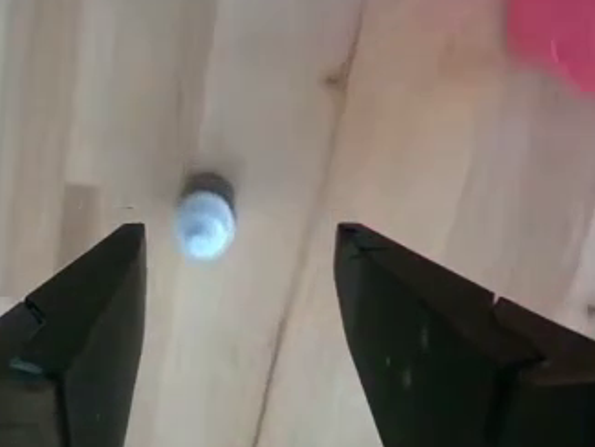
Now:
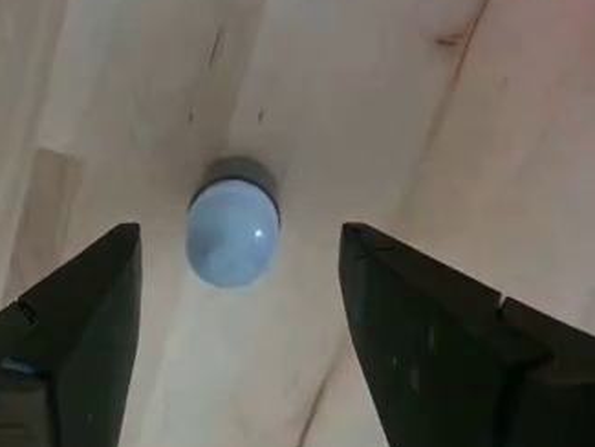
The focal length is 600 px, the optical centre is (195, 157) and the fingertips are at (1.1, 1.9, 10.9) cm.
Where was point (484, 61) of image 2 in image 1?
[358, 92]
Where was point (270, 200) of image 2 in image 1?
[227, 202]
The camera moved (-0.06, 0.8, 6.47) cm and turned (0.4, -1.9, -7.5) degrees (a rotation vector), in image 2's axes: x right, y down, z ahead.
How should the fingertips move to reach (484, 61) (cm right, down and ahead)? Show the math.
Same point in image 1: (358, 92)
Lens distortion: small
Without the rotation = (358, 92) rotated by (-0.4, 1.9, 7.5) degrees = (386, 119)
Parallax in x = 386 − 484 = -98 px
Pixels from centre = 386 − 195 = 191 px
Depth = (focal length × move right − pixels from centre × move ahead) ÷ parallax = (600 × (-0.06) − 191 × 6.47) ÷ (-98) = (-36 − 1235.77) ÷ (-98) = -1271.77 ÷ (-98) = 13.0 cm
Right of the camera = (x − centre x) × depth ÷ focal length = (484 − 195) × 13.0 ÷ 600 = 6.3 cm
Down from the camera = (y − centre y) × depth ÷ focal length = (61 − 157) × 13.0 ÷ 600 = -2.1 cm
Offset = (right, down, depth) − fingertips = (6.3, -2.1, 13.0) − (1.1, 1.9, 10.9) = (5.2, -4.0, 2.1) cm
Between the fingers? no
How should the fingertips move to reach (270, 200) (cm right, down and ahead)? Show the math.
Same point in image 1: (227, 202)
Lens distortion: small
Without the rotation = (227, 202) rotated by (-0.4, 1.9, 7.5) degrees = (241, 211)
Parallax in x = 241 − 270 = -29 px
Pixels from centre = 241 − 195 = 46 px
Depth = (focal length × move right − pixels from centre × move ahead) ÷ parallax = (600 × (-0.06) − 46 × 6.47) ÷ (-29) = (-36 − 297.62) ÷ (-29) = -333.62 ÷ (-29) = 11.5 cm
Right of the camera = (x − centre x) × depth ÷ focal length = (270 − 195) × 11.5 ÷ 600 = 1.4 cm
Down from the camera = (y − centre y) × depth ÷ focal length = (200 − 157) × 11.5 ÷ 600 = 0.8 cm
Offset = (right, down, depth) − fingertips = (1.4, 0.8, 11.5) − (1.1, 1.9, 10.9) = (0.3, -1.1, 0.6) cm
Between the fingers? maybe
